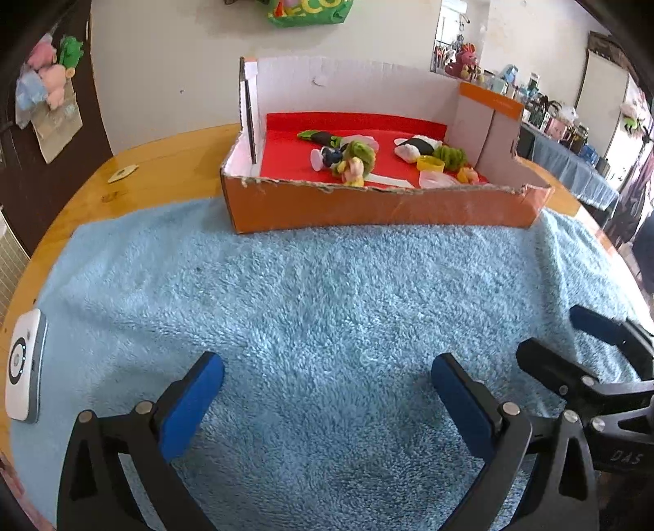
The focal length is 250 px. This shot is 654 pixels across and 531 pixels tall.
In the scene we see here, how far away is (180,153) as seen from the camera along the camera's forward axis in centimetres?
27.0

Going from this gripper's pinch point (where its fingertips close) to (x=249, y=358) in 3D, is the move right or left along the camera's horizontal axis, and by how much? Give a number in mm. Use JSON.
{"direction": "left", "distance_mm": 37}

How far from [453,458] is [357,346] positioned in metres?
0.07

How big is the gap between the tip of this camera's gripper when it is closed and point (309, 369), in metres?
0.02

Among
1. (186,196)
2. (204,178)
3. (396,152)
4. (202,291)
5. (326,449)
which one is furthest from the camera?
(396,152)

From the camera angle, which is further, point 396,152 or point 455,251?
point 396,152

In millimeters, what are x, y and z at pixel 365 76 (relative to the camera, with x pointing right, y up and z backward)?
(47, 261, -233)

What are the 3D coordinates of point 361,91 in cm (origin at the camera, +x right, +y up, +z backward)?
(4.3, 24.5, -25.0)

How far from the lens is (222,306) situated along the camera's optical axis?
127 mm

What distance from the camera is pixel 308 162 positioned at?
223 mm

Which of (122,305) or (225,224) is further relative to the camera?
(225,224)

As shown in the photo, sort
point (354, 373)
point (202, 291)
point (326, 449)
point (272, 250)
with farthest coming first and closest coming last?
point (272, 250)
point (202, 291)
point (354, 373)
point (326, 449)

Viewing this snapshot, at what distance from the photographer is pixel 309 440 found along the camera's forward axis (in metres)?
0.09

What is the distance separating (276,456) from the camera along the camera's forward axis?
85mm

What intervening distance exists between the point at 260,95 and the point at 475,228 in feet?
0.92

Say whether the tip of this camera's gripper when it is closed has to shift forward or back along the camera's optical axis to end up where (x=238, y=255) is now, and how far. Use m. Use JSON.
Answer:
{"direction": "forward", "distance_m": 0.019}

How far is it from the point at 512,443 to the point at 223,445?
0.11 metres

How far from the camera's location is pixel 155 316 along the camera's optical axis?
119 mm

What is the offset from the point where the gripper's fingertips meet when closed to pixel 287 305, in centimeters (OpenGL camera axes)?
(-2.1, 2.3, 0.0)

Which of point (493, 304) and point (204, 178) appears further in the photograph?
point (204, 178)

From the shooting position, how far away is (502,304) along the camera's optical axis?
0.14m

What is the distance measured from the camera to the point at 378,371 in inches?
4.37

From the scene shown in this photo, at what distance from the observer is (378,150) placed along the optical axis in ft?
0.85

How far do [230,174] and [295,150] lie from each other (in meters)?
0.14

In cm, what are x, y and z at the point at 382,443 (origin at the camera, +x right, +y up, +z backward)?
(2.3, -6.8, -9.0)

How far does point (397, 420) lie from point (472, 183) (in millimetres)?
220

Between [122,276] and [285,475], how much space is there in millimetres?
163
